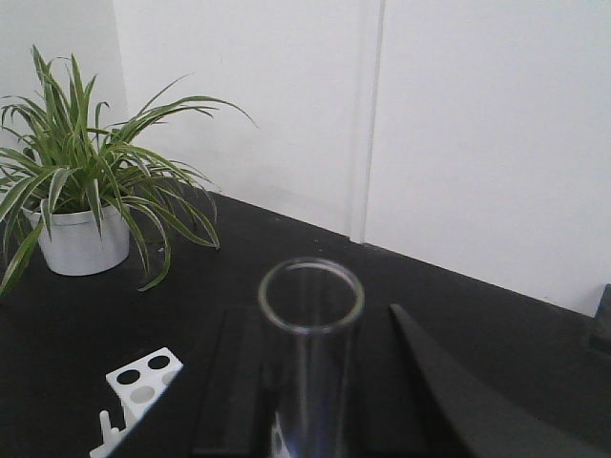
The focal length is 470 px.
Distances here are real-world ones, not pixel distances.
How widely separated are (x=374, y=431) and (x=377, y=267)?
810mm

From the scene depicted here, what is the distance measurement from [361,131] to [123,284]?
50.3 cm

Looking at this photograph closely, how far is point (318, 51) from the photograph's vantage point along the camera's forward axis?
88.1cm

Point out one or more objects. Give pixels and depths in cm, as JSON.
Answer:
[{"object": "white perforated tube rack", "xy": [143, 377], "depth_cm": 49.2}, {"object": "potted plant", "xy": [76, 239], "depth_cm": 78.1}]

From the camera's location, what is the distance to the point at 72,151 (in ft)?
2.506

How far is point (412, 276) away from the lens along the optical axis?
0.850m

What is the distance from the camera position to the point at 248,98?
101.5 centimetres

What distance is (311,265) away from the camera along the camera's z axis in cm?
10.1

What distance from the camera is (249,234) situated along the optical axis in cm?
97.7

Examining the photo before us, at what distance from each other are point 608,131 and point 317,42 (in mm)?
498

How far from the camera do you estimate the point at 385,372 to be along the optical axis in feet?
0.292

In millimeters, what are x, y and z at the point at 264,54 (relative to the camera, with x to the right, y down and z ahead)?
(-82, -322, 953)

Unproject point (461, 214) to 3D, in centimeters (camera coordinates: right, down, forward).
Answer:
(27.3, 0.1, 82.5)

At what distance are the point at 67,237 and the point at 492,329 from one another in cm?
68.9

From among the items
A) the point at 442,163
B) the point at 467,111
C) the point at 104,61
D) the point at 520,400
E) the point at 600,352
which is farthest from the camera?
the point at 104,61

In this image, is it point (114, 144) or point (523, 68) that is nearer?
point (523, 68)

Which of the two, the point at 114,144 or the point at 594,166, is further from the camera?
the point at 114,144

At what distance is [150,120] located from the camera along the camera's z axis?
81.7cm
